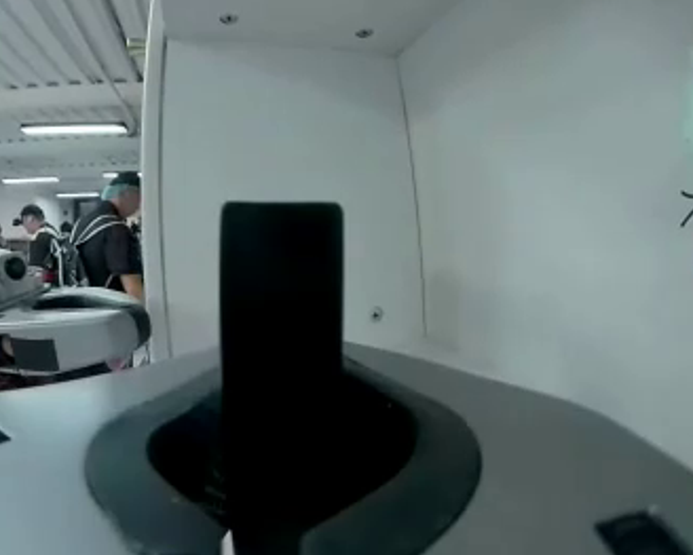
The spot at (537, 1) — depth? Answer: 14.8 centimetres
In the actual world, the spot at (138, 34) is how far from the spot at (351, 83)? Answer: 261.9 centimetres
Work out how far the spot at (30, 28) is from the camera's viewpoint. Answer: 114.9 centimetres
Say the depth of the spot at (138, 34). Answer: 162.3 centimetres
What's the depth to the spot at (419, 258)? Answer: 32.1 centimetres
